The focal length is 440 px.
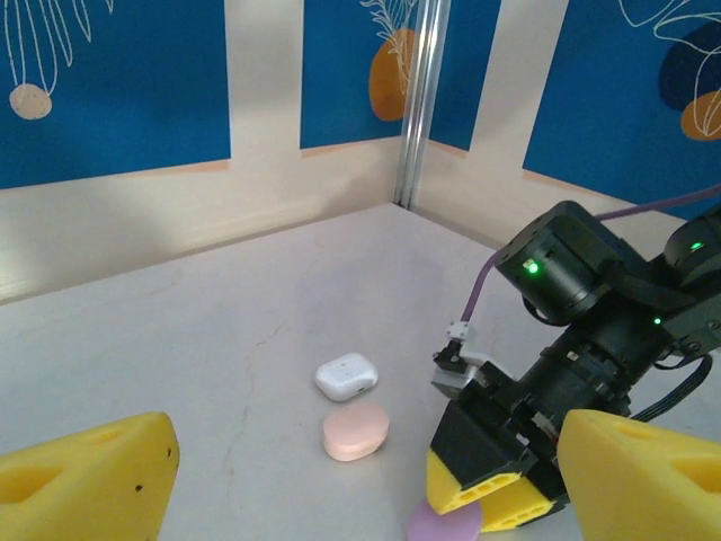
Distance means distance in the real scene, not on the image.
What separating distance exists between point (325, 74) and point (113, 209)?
37.9cm

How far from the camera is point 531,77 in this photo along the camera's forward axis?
714 millimetres

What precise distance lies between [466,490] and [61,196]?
0.538 m

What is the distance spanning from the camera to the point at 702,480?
2.60 inches

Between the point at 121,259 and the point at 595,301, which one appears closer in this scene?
the point at 595,301

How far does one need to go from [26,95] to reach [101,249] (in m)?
0.195

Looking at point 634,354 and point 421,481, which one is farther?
point 421,481

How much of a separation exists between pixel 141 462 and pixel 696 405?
0.570m

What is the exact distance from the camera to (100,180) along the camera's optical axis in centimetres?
54.4

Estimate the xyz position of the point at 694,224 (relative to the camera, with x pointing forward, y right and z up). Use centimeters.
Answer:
(29.0, 22.1, 3.0)

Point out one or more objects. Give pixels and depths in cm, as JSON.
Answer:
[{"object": "white case", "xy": [346, 377], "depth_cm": 42.6}]

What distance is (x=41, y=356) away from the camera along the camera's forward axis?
43.8 cm

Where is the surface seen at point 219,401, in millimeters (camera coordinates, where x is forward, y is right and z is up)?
(411, -132, -123)

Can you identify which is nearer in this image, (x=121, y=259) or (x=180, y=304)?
(x=180, y=304)

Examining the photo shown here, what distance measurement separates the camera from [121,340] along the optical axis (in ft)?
1.544

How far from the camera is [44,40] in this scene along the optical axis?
0.455 meters

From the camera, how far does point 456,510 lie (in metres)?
0.306

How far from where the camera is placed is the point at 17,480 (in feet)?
0.217
